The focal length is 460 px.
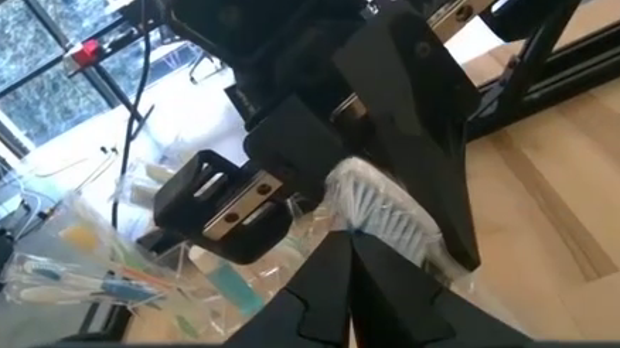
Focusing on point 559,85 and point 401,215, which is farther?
point 559,85

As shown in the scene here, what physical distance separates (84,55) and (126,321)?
12.686 ft

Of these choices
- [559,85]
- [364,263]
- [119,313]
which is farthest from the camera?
[119,313]

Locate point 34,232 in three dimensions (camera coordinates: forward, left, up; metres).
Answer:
(3.579, 2.160, -0.461)

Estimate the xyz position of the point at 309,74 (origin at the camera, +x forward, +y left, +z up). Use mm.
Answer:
(175, 0, 38)

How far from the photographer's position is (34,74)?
15.006ft

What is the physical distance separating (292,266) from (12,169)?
528.7 centimetres

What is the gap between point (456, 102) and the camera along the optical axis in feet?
0.546

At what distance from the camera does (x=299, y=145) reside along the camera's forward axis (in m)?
0.160

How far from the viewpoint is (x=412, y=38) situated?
14.9 cm

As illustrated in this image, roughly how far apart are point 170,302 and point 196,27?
1.131ft

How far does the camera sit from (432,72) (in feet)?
0.513

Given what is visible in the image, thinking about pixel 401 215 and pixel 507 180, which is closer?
pixel 401 215

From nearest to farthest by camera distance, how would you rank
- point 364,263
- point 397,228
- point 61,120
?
point 364,263
point 397,228
point 61,120

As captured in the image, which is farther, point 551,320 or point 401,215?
point 551,320

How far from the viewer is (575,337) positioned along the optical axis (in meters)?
0.296

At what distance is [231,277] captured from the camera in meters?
0.430

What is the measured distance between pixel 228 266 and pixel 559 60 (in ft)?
1.374

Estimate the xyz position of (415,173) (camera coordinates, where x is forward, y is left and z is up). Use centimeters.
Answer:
(13.2, -3.0, 0.0)

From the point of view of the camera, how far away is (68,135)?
16.052 ft

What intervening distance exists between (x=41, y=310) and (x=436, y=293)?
9.964ft

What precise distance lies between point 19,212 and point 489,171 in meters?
4.315

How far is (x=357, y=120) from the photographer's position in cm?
17.4
